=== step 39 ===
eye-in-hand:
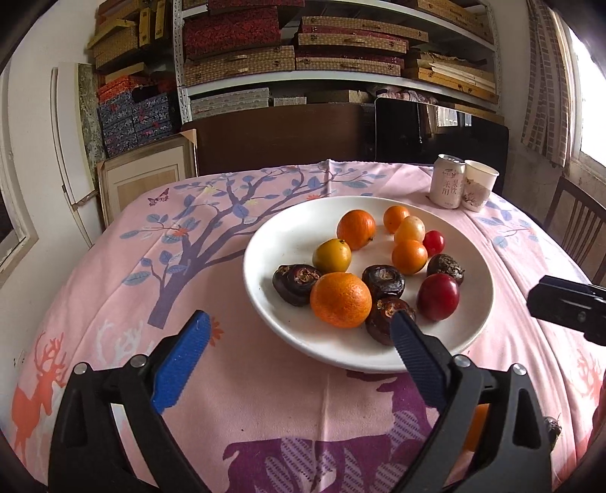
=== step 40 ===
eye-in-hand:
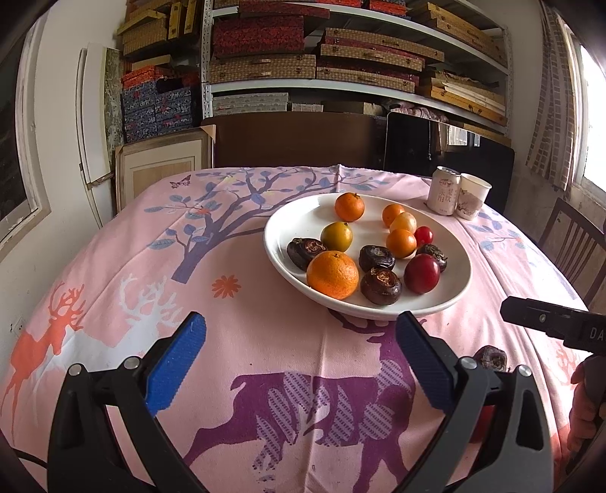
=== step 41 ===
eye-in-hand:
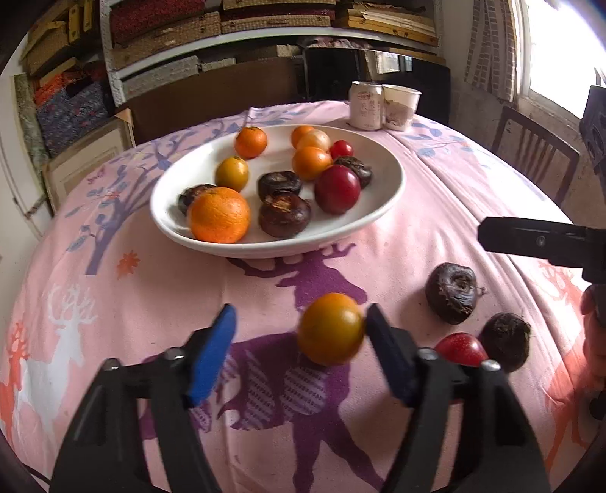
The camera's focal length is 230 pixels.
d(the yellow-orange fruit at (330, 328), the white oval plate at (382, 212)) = 90mm
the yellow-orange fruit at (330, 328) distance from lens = 100mm
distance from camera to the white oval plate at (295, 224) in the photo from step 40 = 318mm
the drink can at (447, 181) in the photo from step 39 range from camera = 334mm
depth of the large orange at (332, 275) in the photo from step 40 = 192mm
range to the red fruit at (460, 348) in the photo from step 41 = 87mm
